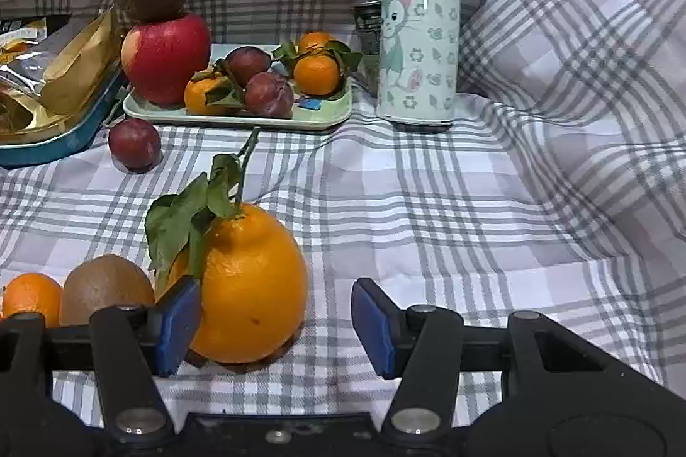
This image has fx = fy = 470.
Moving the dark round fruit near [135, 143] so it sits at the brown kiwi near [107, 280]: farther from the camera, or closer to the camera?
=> Closer.
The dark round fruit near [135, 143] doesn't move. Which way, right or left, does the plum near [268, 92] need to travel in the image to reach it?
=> Left.
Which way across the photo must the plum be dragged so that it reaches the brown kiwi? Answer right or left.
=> Left.
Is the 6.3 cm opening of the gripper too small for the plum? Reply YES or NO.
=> NO.
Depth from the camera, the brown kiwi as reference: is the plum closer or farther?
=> Farther.
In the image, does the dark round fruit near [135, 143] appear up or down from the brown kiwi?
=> Up.
